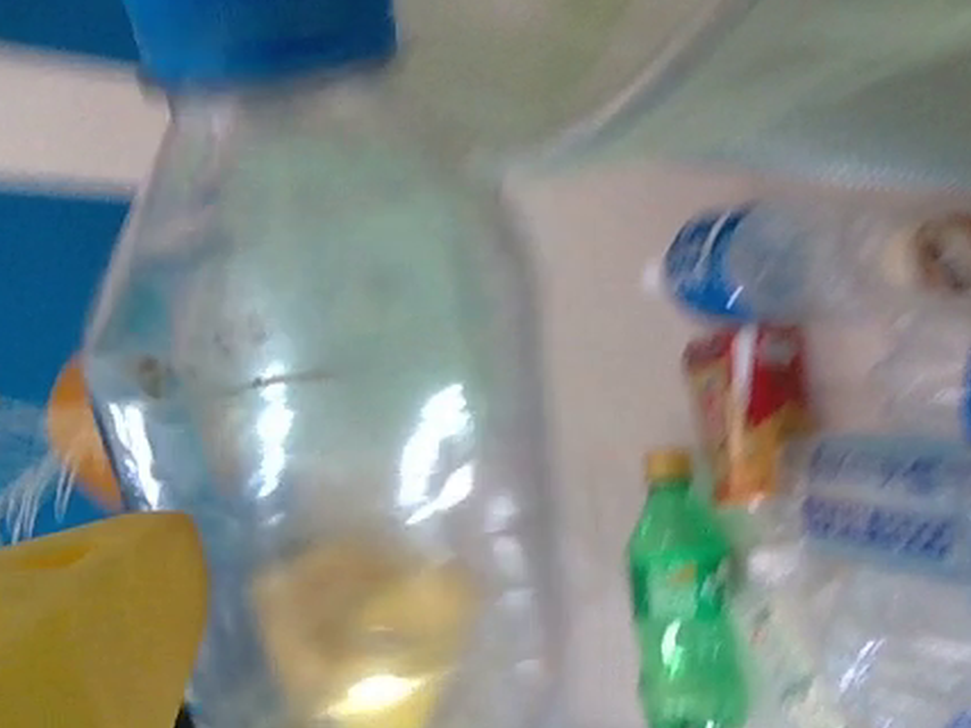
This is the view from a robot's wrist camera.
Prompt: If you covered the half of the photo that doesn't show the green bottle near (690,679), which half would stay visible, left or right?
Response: right

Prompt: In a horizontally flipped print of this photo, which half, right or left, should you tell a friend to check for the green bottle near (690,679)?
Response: left

